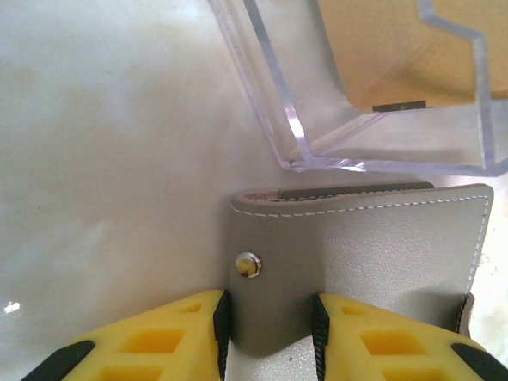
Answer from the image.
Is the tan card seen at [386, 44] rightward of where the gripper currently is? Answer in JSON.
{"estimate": true}
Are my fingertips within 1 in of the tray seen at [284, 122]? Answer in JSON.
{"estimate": false}
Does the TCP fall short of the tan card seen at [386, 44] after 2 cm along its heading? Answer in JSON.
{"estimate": false}
